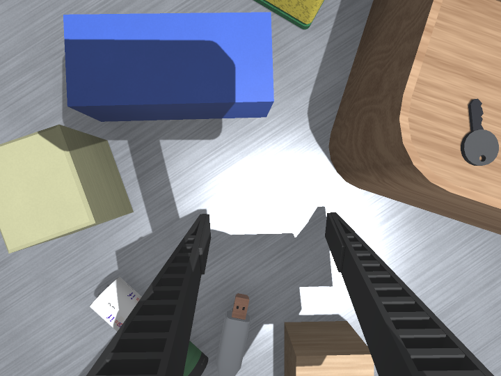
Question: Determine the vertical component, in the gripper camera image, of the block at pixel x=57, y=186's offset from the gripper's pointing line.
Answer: Up: 0.042 meters

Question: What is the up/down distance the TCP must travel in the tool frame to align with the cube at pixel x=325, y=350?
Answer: Down: 0.045 meters

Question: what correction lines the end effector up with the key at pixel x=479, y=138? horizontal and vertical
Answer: Right: 0.127 meters; up: 0.042 meters

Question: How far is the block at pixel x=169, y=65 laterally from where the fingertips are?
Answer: Left: 0.049 meters

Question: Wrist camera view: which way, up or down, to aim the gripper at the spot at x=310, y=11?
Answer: Up

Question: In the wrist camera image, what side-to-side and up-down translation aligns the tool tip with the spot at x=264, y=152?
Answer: Left: 0.001 meters; up: 0.035 meters

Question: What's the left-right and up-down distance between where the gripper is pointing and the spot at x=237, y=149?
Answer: Left: 0.018 meters; up: 0.037 meters

